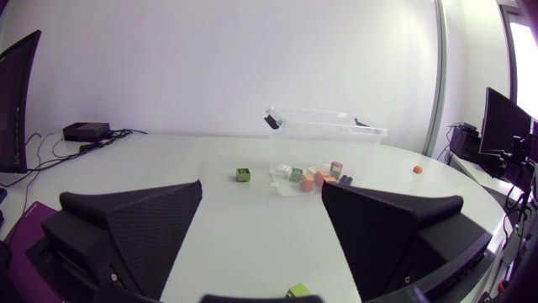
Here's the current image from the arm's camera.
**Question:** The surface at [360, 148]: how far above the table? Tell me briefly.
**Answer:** It's 5.0 inches up.

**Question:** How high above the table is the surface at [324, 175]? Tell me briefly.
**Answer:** It's 2.2 inches up.

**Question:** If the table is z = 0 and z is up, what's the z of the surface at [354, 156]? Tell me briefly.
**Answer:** Its height is 4.1 inches.

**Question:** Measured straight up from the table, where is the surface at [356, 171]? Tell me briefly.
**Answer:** Its height is 2.5 inches.

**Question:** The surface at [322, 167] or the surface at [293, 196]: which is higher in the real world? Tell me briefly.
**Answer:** The surface at [322, 167] is higher.

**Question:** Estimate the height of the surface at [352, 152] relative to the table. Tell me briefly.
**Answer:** It's 4.5 inches up.

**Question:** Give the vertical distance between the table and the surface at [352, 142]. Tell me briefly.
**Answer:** Its height is 5.6 inches.

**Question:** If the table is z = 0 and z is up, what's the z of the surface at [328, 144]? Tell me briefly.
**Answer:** It's 5.3 inches up.

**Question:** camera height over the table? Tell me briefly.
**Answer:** The camera is at 9.7 inches.

